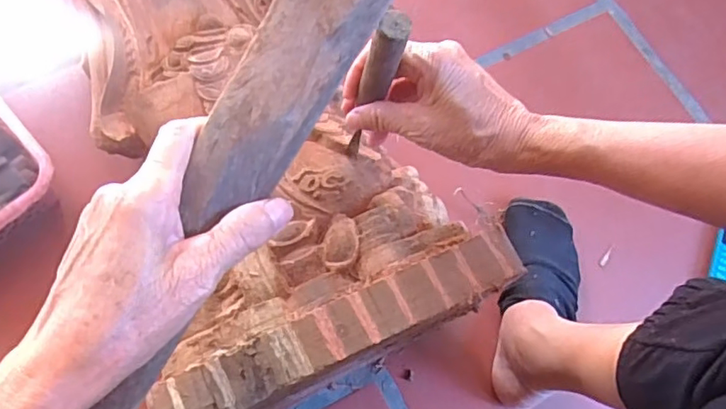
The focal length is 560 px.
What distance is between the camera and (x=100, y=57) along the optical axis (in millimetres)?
556

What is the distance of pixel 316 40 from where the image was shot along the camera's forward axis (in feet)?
0.889

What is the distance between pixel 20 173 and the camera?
0.582 meters

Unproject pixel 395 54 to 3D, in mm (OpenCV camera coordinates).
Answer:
(19, -89, 334)

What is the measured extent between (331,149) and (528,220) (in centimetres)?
27.9

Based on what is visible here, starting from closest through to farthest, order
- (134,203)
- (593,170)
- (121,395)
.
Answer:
1. (134,203)
2. (121,395)
3. (593,170)

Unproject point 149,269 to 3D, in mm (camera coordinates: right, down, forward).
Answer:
(-91, 28, 235)

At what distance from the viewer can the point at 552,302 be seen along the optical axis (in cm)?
58.0

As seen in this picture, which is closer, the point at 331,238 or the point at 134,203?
the point at 134,203

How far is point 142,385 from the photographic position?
0.901 ft

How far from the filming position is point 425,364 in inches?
24.19

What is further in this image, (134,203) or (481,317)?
(481,317)

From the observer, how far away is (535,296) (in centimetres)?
58.5

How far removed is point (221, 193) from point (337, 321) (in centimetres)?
17.5

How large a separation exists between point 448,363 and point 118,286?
0.456m

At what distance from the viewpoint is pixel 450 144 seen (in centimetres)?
36.2

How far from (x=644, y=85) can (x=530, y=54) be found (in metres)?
0.153

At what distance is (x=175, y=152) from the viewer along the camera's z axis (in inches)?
10.26

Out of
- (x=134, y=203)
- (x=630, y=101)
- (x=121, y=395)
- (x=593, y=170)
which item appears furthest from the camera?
(x=630, y=101)

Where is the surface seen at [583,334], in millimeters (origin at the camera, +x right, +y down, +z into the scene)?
(184, 109, 473)

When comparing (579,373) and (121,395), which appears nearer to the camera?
(121,395)

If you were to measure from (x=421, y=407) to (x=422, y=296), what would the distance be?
242mm

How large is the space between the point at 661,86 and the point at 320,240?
21.71 inches
